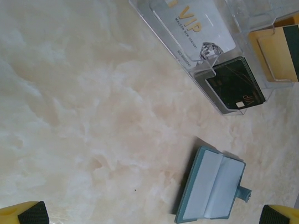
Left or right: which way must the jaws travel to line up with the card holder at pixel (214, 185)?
right
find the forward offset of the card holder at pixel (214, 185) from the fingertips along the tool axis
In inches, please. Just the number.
7.5
